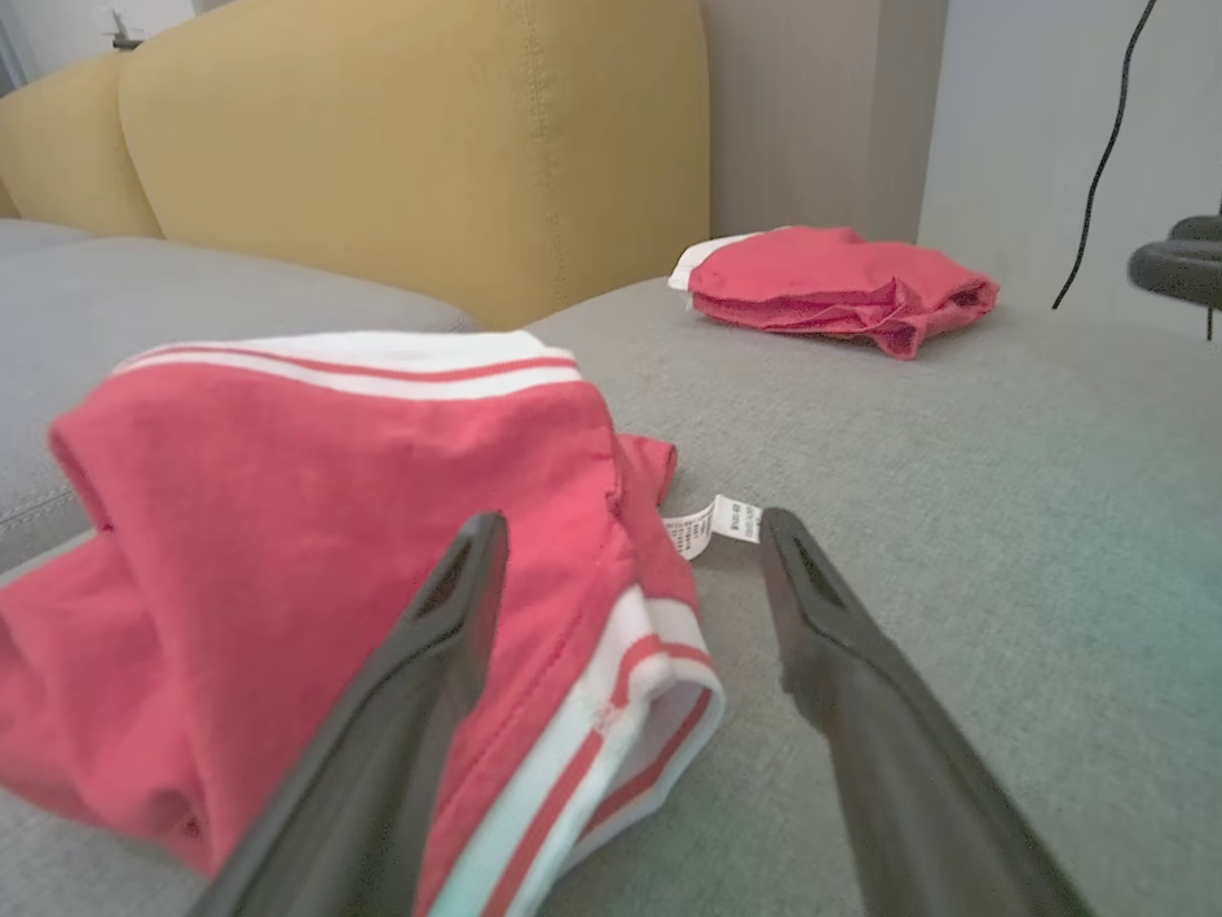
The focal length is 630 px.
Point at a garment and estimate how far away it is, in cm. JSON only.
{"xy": [799, 278], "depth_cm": 36.7}
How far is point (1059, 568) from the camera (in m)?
0.198
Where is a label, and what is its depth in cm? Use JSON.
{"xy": [729, 517], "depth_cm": 20.1}
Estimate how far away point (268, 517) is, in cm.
10.6
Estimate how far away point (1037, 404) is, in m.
0.291
